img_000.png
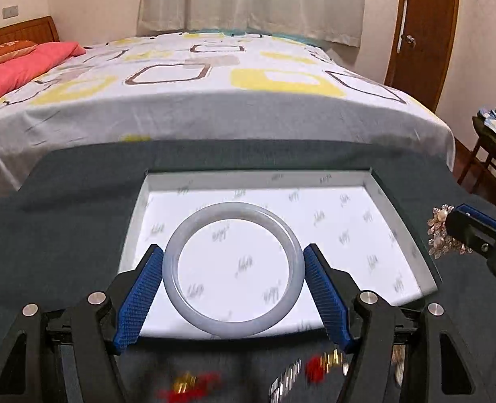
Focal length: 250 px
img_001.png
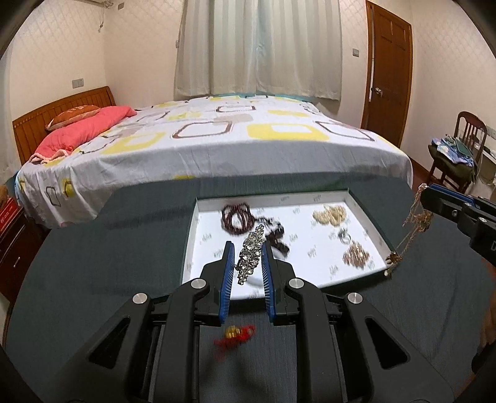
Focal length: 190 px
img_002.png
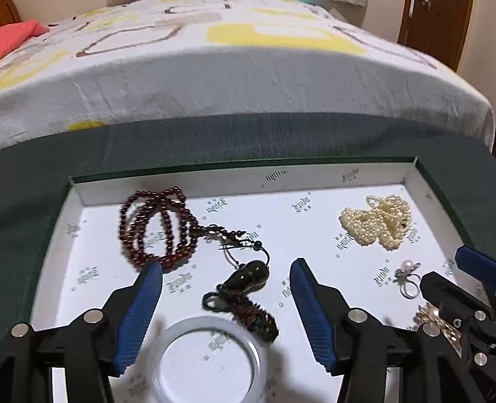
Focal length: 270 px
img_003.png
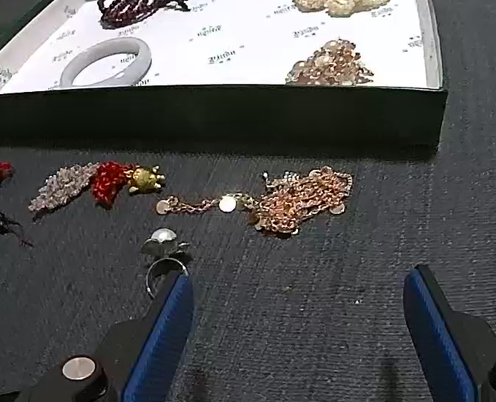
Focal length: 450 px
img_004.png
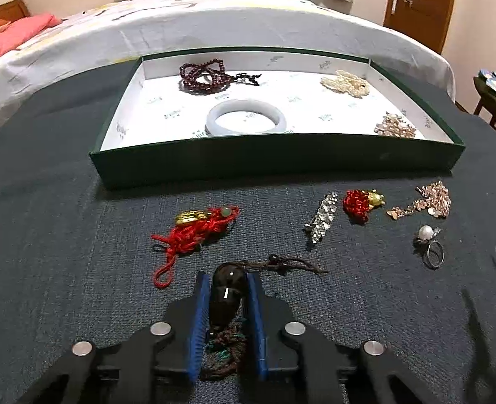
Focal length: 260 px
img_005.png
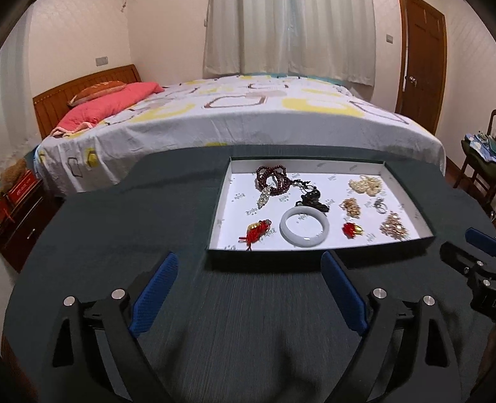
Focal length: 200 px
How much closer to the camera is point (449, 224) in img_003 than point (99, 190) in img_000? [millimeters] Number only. 154
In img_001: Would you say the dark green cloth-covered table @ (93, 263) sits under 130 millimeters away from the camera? No
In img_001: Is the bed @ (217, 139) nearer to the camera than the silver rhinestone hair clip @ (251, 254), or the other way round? silver rhinestone hair clip
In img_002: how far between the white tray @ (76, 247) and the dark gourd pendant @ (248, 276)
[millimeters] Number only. 140
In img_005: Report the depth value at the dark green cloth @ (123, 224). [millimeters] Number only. 285
